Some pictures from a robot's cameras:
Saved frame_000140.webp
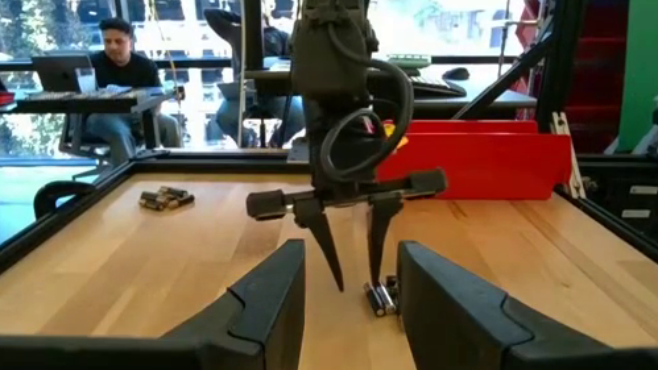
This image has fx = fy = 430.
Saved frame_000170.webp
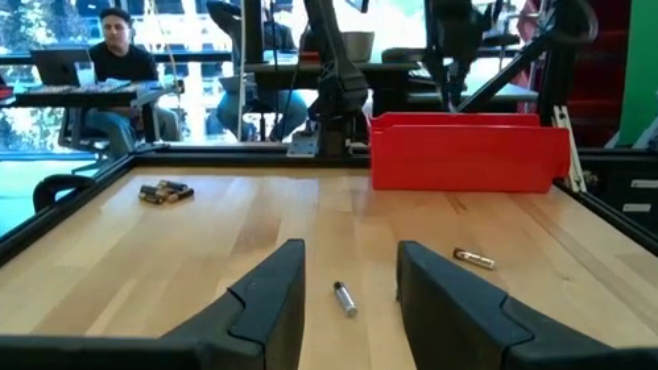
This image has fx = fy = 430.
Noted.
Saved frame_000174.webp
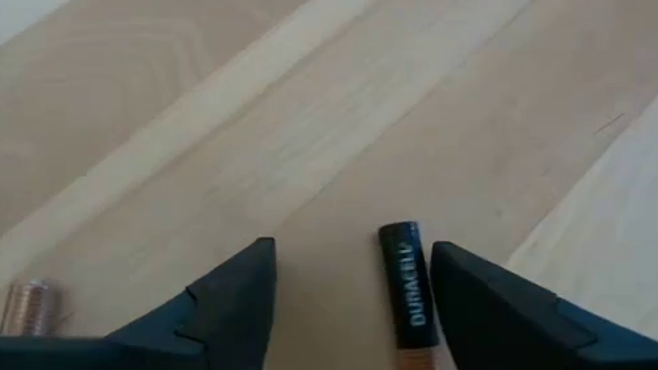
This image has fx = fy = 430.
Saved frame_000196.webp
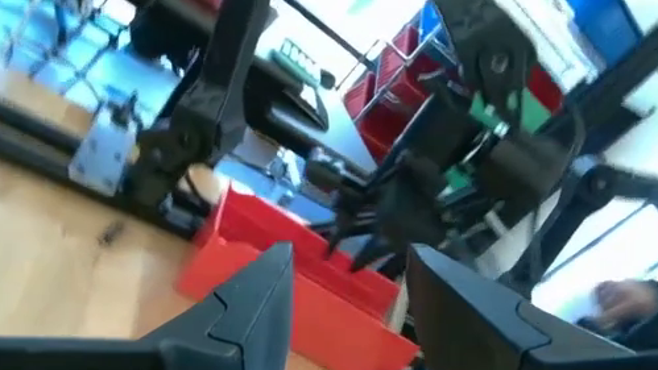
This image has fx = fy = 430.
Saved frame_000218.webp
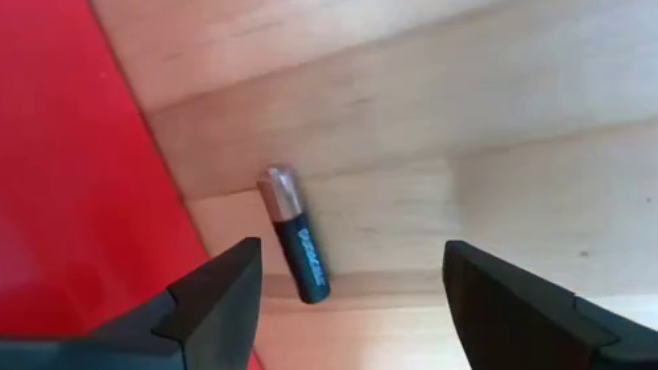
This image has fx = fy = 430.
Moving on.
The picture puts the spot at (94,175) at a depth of 0.100 m.
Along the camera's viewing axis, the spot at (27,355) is 0.034 m out.
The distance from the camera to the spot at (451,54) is 0.097 m.
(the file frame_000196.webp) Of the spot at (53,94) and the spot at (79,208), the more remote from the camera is the spot at (53,94).
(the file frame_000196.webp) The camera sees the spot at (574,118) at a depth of 0.506 m.
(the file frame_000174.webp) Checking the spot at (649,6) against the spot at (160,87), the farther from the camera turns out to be the spot at (649,6).
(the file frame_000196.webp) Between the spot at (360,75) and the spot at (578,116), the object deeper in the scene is the spot at (360,75).
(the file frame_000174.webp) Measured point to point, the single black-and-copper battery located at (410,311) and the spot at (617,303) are 0.056 m apart.
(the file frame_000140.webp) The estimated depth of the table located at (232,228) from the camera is 0.544 m.
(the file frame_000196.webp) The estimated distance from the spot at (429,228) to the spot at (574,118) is 0.251 m.
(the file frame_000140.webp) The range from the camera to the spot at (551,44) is 0.684 m.
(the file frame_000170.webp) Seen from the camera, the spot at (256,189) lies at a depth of 0.654 m.
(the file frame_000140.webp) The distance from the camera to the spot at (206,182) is 0.706 m.
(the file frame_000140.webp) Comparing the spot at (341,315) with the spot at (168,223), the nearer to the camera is the spot at (341,315).
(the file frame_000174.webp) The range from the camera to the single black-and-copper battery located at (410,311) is 0.101 m.
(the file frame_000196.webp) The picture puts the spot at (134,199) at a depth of 0.467 m.
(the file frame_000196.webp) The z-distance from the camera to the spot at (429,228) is 0.391 m.
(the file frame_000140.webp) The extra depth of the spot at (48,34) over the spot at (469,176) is 2.546 m.
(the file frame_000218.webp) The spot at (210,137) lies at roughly 0.120 m from the camera.
